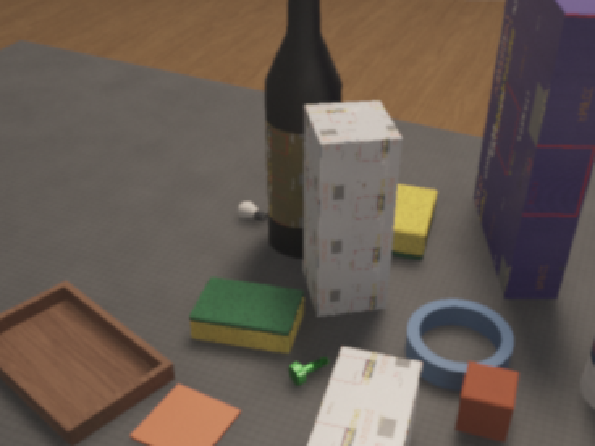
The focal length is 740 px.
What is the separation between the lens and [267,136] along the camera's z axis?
74.7 cm

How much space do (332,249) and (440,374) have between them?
14.8 cm

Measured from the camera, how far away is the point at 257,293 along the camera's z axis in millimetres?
712

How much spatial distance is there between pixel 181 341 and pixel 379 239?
0.206 meters

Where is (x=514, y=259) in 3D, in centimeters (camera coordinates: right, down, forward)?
(21.4, 3.6, 71.8)

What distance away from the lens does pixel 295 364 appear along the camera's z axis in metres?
0.649

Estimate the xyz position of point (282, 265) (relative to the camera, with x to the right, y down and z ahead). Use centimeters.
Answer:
(-1.6, 4.6, 79.3)

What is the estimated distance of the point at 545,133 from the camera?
0.639m

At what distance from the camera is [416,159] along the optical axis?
3.226ft

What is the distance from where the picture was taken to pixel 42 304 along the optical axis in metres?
0.727

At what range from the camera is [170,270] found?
2.582 feet

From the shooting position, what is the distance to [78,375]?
661mm

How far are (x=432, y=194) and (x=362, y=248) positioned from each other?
0.628 feet

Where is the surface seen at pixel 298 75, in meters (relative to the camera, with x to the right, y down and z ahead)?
(0.001, -0.136, 0.694)

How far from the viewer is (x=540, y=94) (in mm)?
639
